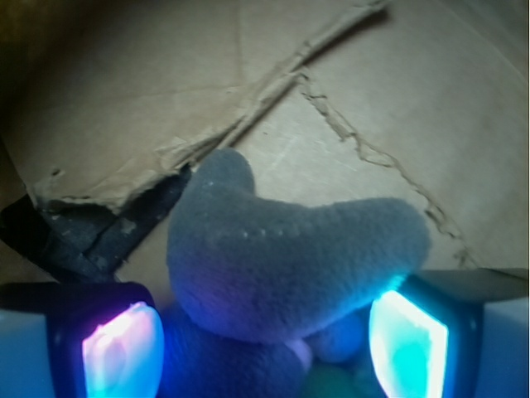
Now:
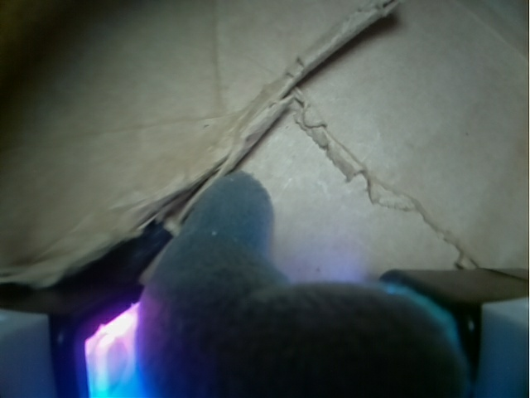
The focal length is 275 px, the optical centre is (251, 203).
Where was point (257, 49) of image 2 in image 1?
[272, 33]
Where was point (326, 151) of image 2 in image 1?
[325, 117]
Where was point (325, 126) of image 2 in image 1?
[325, 97]
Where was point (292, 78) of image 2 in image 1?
[301, 56]
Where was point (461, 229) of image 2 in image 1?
[431, 183]
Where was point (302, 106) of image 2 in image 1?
[307, 80]
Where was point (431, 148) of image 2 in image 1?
[410, 118]
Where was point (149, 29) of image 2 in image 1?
[183, 12]
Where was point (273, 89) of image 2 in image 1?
[285, 65]
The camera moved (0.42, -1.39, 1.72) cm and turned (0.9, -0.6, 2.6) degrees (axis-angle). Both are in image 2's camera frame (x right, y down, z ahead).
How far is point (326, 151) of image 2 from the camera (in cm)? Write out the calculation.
In image 1: (325, 117)
Lens distortion: small
With the camera's turn undone = (325, 117) rotated by (-0.9, 0.6, -2.6) degrees = (324, 118)
Disparity in y = 118 - 151 = -33 px
Pixels from centre = 118 - 203 = -85 px
Depth = (focal length × move down - pixels from centre × move ahead) / disparity = (275 × (-1.39) - (-85) × 1.72) / (-33) = (-382.25 - (-146.2)) / (-33) = -236.05 / (-33) = 7.2 cm
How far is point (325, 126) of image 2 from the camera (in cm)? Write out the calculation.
In image 1: (325, 97)
Lens distortion: small
With the camera's turn undone = (325, 97) rotated by (-0.9, 0.6, -2.6) degrees = (323, 98)
Disparity in y = 98 - 126 = -28 px
Pixels from centre = 98 - 203 = -105 px
Depth = (focal length × move down - pixels from centre × move ahead) / disparity = (275 × (-1.39) - (-105) × 1.72) / (-28) = (-382.25 - (-180.6)) / (-28) = -201.65 / (-28) = 7.2 cm
